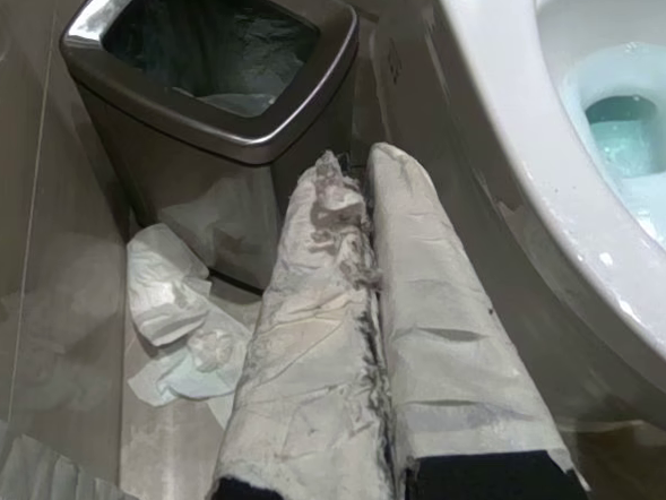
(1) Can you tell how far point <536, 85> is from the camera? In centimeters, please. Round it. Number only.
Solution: 42
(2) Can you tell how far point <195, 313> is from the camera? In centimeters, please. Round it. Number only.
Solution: 75
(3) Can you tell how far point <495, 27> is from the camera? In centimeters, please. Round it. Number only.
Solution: 44
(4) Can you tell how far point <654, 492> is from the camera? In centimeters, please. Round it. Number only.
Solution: 73
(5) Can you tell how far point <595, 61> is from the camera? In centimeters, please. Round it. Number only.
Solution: 62
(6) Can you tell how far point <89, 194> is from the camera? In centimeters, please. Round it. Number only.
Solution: 68
